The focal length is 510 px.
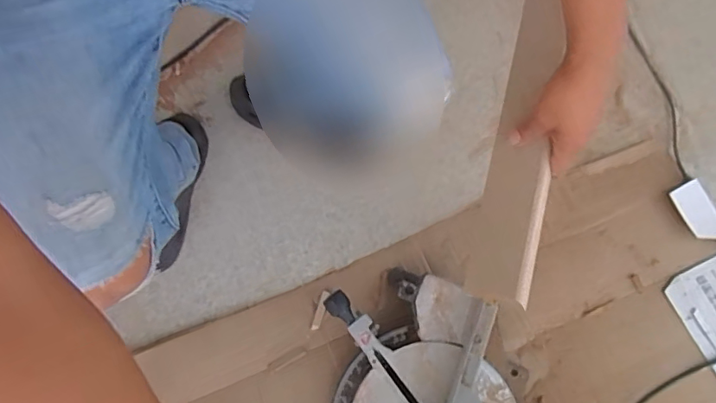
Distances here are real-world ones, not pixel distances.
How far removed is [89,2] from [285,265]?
0.539 metres

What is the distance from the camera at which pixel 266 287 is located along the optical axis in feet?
2.956

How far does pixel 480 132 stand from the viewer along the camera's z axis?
99.3cm

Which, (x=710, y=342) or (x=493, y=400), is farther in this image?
(x=710, y=342)

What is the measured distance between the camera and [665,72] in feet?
3.423

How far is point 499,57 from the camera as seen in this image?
103.6 centimetres

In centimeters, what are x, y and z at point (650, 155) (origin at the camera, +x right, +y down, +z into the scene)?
(55.4, -8.8, 96.1)

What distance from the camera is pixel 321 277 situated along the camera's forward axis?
2.963 ft

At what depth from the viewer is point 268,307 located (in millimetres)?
903

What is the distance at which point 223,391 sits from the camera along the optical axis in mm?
845

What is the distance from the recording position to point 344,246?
920mm

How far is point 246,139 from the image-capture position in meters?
0.970

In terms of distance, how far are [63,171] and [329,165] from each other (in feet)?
1.738

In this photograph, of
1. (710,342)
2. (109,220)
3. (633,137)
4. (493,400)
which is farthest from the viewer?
(633,137)

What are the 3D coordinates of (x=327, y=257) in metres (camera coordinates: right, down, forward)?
(-0.055, 0.101, 0.916)

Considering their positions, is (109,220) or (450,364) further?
(450,364)

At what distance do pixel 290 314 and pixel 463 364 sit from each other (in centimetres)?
31.1

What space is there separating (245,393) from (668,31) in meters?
1.117

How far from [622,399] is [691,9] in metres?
0.850

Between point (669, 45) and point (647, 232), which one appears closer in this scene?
point (647, 232)

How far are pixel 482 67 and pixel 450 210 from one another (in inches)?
12.35

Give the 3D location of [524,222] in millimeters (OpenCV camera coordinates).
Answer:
(300, 38, 914)

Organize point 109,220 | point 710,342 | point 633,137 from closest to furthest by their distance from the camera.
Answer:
point 109,220 → point 710,342 → point 633,137
